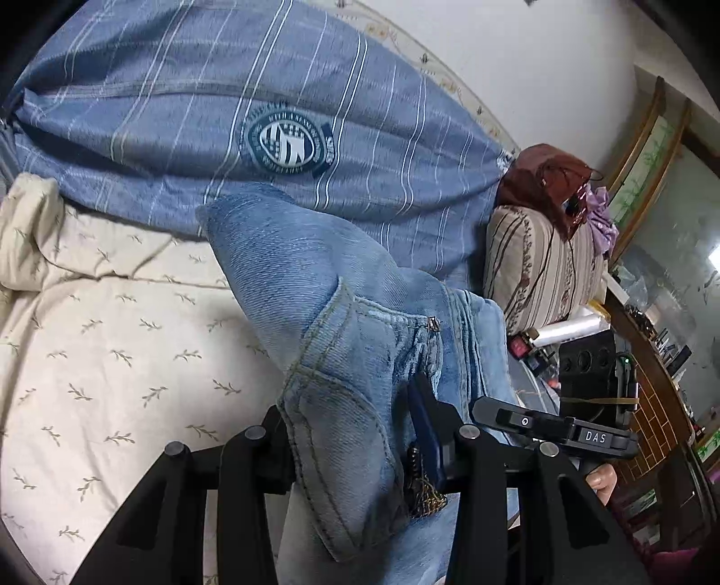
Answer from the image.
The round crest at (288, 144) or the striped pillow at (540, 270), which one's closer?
round crest
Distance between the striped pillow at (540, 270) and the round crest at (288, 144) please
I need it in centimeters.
58.4
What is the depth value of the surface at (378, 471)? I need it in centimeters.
9.7
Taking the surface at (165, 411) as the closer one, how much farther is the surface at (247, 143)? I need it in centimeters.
13.1
